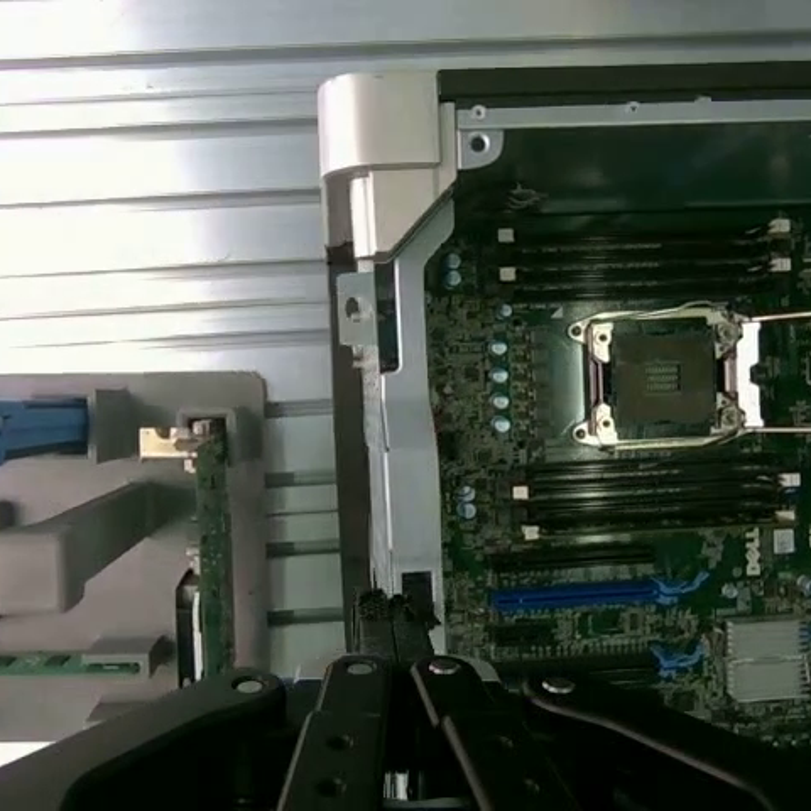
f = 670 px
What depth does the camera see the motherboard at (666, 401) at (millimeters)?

363 mm.

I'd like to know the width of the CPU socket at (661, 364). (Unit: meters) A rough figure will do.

0.08 m.

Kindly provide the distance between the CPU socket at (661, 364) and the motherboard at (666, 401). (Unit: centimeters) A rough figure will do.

2 cm.

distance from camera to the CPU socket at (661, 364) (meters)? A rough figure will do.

0.36 m.

